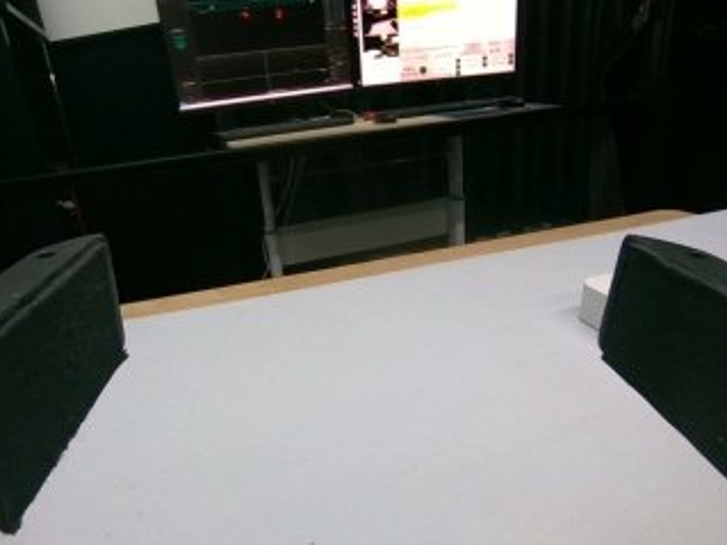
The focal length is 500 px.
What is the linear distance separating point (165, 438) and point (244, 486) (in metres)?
0.074

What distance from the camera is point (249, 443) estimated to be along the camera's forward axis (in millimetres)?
293

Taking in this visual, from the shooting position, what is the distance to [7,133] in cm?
128.8

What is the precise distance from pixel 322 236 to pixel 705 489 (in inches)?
74.01

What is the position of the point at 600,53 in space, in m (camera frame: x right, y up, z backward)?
(1.086, 1.008, -2.364)

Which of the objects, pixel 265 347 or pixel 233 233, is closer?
pixel 265 347

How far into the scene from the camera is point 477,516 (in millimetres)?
234

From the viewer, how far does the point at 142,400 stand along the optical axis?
1.130 feet

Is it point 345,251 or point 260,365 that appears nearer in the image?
point 260,365

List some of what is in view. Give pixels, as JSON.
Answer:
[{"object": "power strip", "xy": [595, 302]}]

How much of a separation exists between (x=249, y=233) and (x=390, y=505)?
1.951 meters

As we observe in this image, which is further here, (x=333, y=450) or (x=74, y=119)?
(x=74, y=119)

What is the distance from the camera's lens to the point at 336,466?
0.271 m

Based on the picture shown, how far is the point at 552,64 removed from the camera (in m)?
2.382

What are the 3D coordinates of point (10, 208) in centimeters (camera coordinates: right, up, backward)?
(-95.6, 17.3, -125.9)

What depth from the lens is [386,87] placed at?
1.876m

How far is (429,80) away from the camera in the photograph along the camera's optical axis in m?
1.900

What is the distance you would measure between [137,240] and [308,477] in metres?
2.018
